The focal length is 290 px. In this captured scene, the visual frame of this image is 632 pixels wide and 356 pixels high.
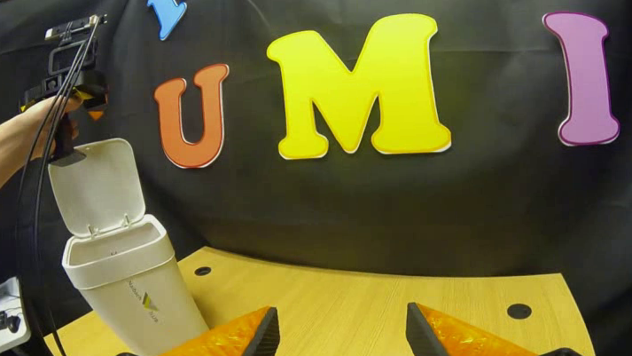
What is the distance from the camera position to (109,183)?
465 mm

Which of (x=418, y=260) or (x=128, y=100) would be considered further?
(x=128, y=100)

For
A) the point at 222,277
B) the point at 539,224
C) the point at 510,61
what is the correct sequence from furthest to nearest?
the point at 222,277 → the point at 539,224 → the point at 510,61

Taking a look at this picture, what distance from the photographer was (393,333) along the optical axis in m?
0.454

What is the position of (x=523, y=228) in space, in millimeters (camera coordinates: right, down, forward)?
(418, 115, 455)

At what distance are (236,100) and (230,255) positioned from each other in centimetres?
55.3

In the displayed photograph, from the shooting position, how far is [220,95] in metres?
0.643

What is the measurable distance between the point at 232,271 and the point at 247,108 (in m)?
0.516

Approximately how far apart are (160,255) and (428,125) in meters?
0.508

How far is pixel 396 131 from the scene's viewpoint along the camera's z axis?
0.490 meters

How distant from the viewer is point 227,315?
1.854 ft

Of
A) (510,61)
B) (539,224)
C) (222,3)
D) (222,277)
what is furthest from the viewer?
(222,277)

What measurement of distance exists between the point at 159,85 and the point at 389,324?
0.931 metres

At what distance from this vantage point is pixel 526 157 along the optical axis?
402 mm

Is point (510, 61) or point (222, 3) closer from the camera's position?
point (510, 61)

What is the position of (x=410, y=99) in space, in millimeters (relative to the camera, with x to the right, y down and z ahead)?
(164, -157, 463)

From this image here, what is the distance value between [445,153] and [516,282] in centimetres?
40.6

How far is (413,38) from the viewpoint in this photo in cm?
42.8

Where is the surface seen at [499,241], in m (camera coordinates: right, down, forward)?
(0.381, 0.149, 0.490)

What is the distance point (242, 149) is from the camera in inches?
25.65

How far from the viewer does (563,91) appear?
1.085ft

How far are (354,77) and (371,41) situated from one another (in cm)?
8.7
